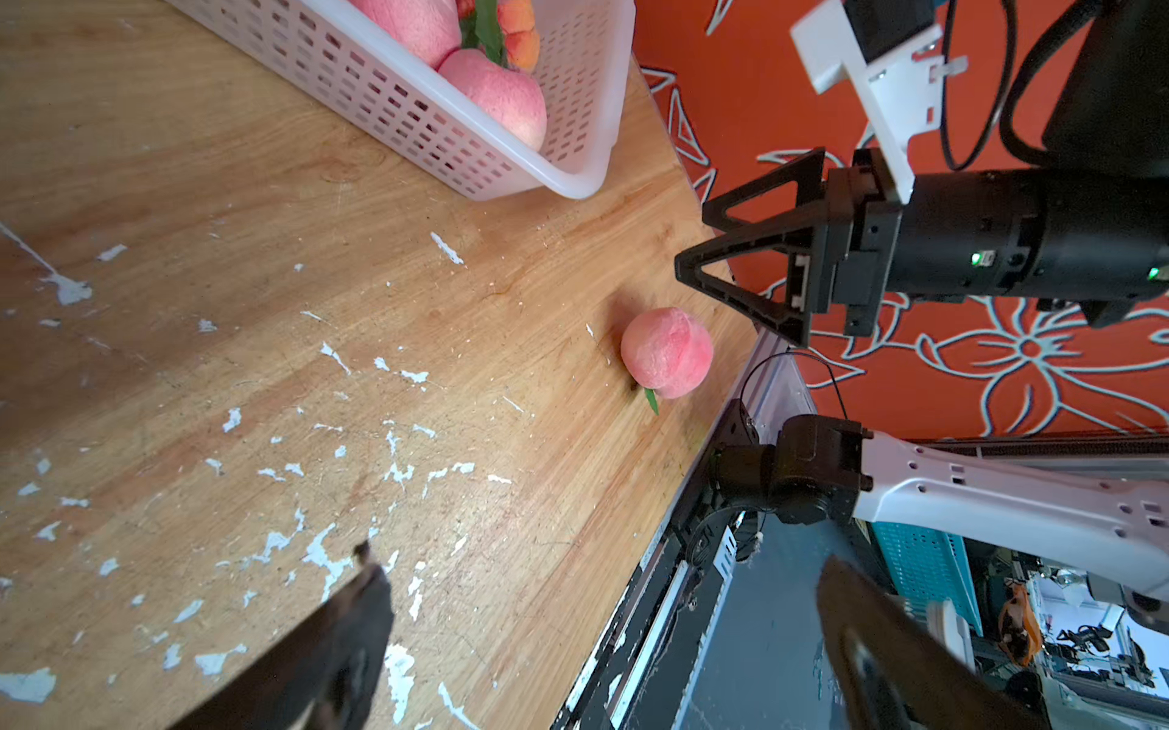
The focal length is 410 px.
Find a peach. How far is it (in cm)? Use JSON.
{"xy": [667, 348], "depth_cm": 34.8}
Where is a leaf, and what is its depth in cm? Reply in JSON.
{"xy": [489, 31], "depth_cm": 25.5}
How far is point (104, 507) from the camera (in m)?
0.17
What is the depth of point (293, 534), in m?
0.21
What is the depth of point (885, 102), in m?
0.17
